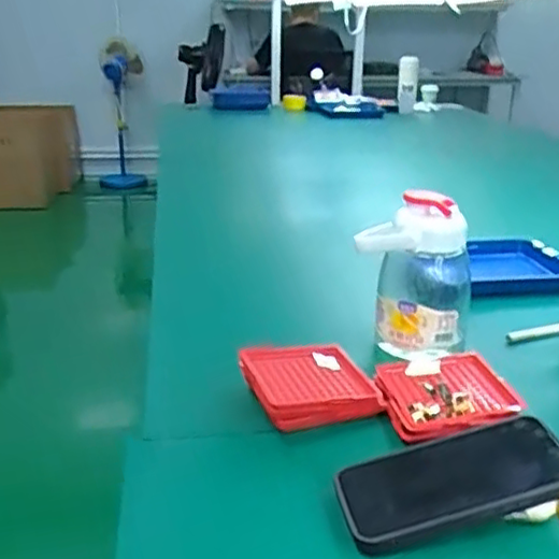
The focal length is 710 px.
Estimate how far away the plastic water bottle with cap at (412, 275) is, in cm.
71.4
